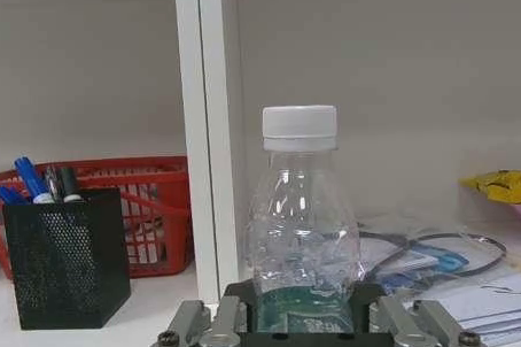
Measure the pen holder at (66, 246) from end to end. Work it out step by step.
True size ≈ 10.8 cm
Opposite edges: (60, 202), (78, 329)
Size in the image = √((78 - 60)² + (329 - 202)²) = 128 px
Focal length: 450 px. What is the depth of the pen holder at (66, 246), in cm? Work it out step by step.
Depth = focal length · true size / size in the image = 450 · 10.8 / 128 = 38.0 cm
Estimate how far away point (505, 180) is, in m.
0.54
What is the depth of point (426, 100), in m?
0.61
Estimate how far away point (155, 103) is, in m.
0.60
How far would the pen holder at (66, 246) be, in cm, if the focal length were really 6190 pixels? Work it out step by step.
Depth = focal length · true size / size in the image = 6190 · 10.8 / 128 = 522.3 cm
